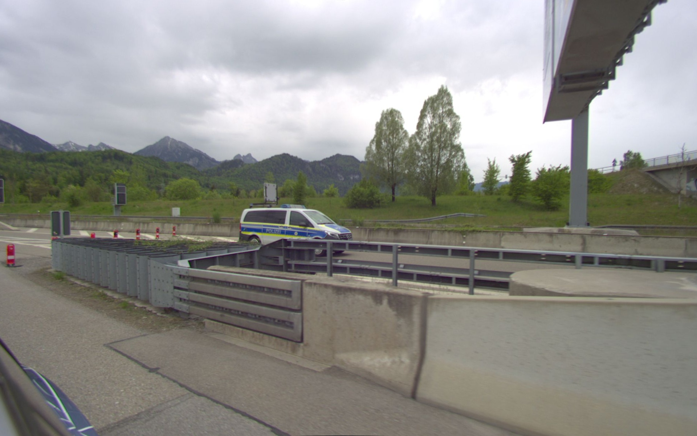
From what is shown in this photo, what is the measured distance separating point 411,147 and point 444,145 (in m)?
4.30

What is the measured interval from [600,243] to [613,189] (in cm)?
4331

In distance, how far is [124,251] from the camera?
24.6 feet

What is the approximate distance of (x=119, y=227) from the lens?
31.0 meters

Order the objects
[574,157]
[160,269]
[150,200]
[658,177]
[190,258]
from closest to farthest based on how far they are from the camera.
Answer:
[160,269] → [190,258] → [574,157] → [658,177] → [150,200]

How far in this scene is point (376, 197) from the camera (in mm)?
47991

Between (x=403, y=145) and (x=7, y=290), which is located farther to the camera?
(x=403, y=145)

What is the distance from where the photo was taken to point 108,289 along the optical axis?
7.50m

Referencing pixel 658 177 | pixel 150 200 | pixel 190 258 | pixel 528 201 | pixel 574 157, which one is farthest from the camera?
pixel 150 200

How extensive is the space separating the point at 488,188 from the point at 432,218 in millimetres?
20333

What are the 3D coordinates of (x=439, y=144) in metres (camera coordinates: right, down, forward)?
(11.31, -8.23, 42.62)

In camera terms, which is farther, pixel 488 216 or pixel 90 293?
pixel 488 216

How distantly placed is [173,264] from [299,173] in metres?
46.4

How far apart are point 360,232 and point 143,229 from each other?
19.3 meters

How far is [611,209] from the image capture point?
3779 centimetres

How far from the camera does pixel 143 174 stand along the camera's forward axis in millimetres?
79789

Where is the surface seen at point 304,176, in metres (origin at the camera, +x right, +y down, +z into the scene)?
(-5.60, -5.71, 52.27)

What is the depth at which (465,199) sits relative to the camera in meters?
51.8

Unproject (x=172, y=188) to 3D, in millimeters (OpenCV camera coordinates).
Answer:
(-36289, -5914, 76958)

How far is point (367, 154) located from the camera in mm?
53912

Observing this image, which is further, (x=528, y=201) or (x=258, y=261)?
(x=528, y=201)

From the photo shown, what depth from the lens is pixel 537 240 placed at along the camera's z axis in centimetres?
1704

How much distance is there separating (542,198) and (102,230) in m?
47.4
